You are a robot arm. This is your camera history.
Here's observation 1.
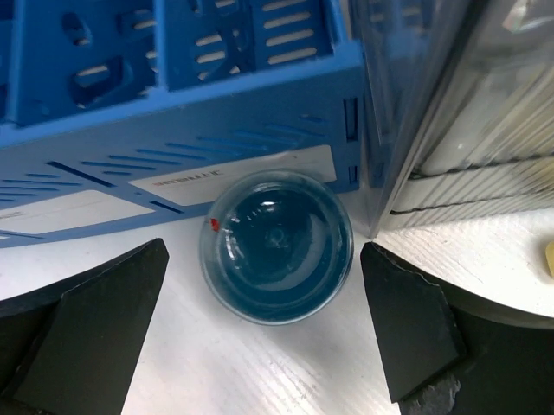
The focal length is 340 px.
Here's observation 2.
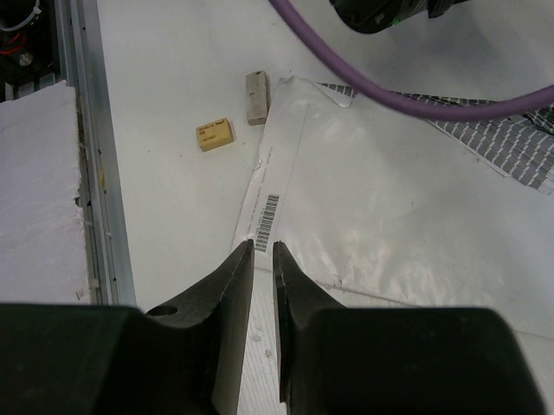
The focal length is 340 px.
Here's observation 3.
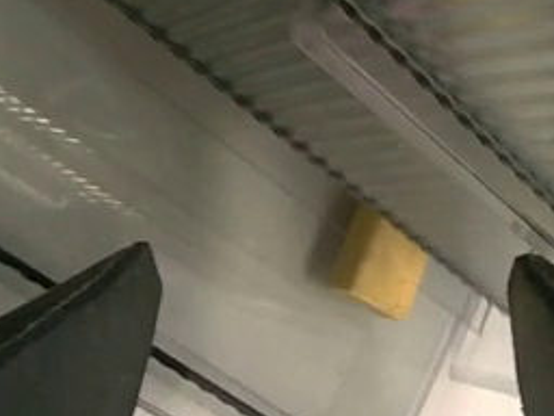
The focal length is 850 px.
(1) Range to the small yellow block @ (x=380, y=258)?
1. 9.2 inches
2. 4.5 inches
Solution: 1. 9.2 inches
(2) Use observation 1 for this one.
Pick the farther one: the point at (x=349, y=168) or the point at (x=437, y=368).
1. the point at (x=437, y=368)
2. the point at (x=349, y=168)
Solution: 2. the point at (x=349, y=168)
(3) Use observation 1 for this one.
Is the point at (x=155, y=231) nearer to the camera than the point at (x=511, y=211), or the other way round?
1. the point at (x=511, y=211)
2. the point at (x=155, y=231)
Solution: 1. the point at (x=511, y=211)
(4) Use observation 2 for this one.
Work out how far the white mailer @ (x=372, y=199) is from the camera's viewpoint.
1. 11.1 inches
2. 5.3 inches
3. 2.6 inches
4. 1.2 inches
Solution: 1. 11.1 inches
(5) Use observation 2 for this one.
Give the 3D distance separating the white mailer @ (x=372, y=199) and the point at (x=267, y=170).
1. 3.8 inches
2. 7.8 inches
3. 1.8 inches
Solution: 1. 3.8 inches
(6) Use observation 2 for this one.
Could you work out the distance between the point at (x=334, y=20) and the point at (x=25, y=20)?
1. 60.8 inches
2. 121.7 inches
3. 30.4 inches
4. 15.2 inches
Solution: 4. 15.2 inches
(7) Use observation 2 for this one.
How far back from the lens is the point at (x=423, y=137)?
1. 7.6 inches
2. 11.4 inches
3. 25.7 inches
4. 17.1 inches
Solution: 2. 11.4 inches
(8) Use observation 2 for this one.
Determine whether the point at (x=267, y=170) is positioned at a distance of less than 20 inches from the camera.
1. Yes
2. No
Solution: 1. Yes
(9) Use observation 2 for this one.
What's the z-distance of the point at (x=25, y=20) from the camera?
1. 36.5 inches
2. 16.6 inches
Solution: 2. 16.6 inches
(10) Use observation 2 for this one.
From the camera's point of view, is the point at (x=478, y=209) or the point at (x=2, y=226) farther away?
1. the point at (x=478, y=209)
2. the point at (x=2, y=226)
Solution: 2. the point at (x=2, y=226)
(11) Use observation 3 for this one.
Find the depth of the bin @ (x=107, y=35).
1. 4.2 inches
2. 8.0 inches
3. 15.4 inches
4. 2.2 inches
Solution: 2. 8.0 inches
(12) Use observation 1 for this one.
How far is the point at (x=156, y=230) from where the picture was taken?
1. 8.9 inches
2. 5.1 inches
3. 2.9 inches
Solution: 1. 8.9 inches
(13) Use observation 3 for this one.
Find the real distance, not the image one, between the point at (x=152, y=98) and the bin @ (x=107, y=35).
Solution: 0.7 inches.
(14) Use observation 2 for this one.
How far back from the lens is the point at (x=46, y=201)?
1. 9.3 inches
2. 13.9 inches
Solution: 2. 13.9 inches
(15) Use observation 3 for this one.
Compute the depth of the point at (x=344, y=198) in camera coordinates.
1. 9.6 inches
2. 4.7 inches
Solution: 1. 9.6 inches
